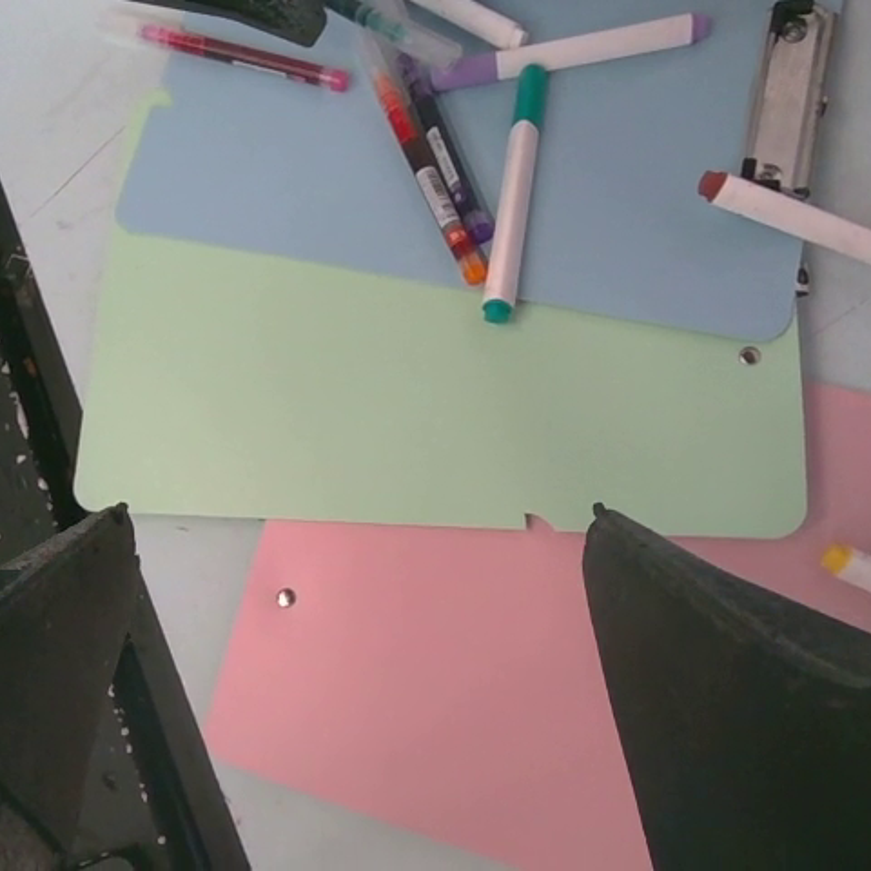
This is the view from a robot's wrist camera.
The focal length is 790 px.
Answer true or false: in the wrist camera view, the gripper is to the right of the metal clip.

false

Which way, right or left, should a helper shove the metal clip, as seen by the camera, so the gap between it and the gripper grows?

right

